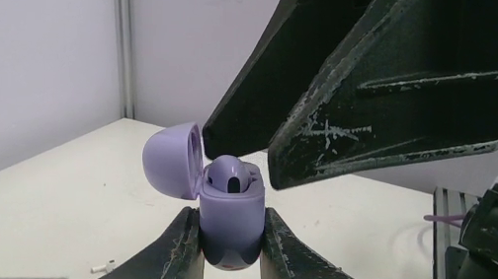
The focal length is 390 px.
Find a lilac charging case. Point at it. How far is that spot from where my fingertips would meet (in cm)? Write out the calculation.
Where the fingertips would meet: at (232, 217), depth ≈ 14.9 cm
Lilac charging case: at (228, 186), depth ≈ 11.7 cm
Forward = object depth - fingertip depth = 11.7 - 14.9 = -3.2 cm
Right of the fingertips ≈ -0.1 cm
Down from the fingertips ≈ -1.3 cm
Total distance = √(forward² + right² + down²) = √((-3.2)² + (-0.1)² + (-1.3)²) = 3.5 cm
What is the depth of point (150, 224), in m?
0.57
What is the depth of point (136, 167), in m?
0.72
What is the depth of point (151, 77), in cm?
92.4
